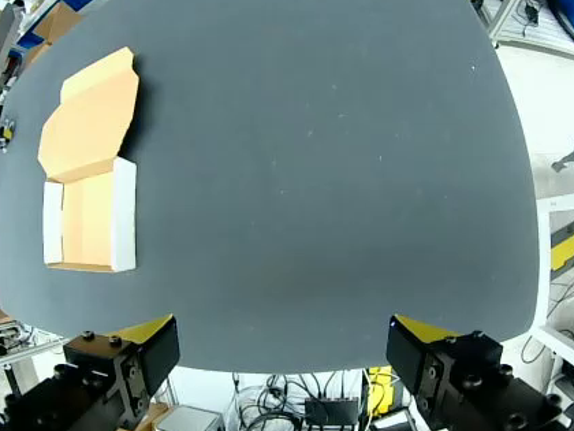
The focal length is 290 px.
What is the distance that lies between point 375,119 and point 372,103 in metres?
0.019

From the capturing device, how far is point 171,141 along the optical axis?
336 mm

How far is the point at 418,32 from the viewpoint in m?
0.269

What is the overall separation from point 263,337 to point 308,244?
115 mm

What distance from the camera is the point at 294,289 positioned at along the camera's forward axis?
29.1 cm

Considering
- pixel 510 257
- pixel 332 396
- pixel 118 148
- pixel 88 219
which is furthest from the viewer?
pixel 332 396

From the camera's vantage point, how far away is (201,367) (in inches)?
12.33

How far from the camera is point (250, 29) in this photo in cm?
31.9

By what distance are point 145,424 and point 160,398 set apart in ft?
0.656

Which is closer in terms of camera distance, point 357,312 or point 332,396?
point 357,312

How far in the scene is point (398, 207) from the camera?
270 mm

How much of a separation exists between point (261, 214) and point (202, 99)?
0.543ft

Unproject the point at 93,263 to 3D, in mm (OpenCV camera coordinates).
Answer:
(-295, 71, 363)

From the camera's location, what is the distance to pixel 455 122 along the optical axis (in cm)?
25.8

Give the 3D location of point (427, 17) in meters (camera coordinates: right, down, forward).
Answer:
(0.175, -0.250, 0.266)

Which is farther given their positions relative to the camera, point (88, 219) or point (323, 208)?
point (88, 219)

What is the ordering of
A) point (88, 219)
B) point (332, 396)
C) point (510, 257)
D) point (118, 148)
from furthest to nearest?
point (332, 396), point (88, 219), point (118, 148), point (510, 257)

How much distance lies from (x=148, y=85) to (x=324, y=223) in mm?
318

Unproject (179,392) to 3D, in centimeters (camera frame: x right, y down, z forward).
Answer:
(-48.7, 79.6, 106.1)

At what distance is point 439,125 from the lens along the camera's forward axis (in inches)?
10.33

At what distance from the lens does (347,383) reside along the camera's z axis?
91.3cm

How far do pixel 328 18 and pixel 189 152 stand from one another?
0.242 metres
